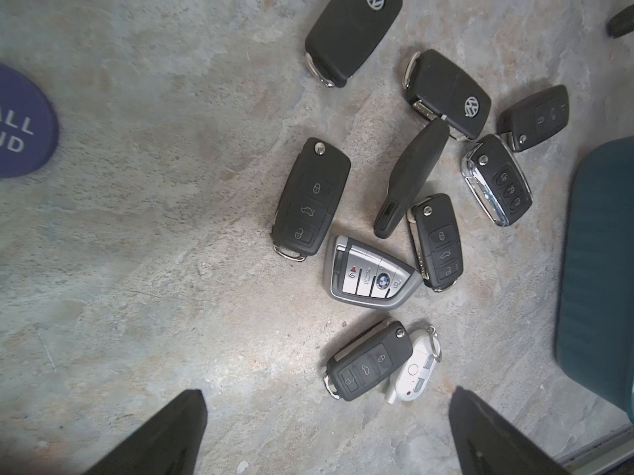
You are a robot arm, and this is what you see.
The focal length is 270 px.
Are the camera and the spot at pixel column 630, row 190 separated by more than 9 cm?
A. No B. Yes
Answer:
B. Yes
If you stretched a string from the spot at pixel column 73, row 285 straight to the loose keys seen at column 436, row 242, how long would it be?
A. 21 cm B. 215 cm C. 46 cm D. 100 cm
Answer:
A. 21 cm
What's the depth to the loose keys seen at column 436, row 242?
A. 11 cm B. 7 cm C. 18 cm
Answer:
C. 18 cm
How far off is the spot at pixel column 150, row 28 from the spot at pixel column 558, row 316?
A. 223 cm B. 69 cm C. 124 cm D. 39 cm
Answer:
D. 39 cm
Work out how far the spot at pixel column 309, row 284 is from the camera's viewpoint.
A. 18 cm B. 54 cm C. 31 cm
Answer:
A. 18 cm
